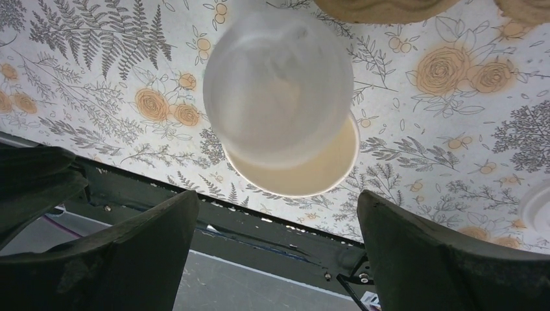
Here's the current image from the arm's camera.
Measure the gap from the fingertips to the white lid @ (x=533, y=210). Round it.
32 cm
